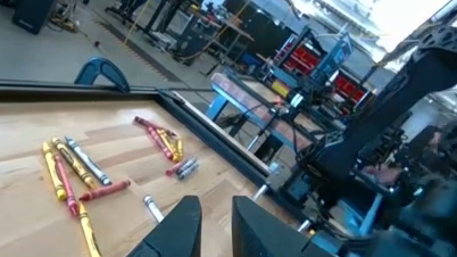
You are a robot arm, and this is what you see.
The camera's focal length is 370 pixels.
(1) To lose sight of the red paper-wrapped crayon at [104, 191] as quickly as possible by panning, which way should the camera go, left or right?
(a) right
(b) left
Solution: a
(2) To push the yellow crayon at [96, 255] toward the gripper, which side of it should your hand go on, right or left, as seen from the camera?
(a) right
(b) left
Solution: b
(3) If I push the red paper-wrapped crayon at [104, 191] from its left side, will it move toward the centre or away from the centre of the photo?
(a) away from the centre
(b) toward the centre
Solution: b
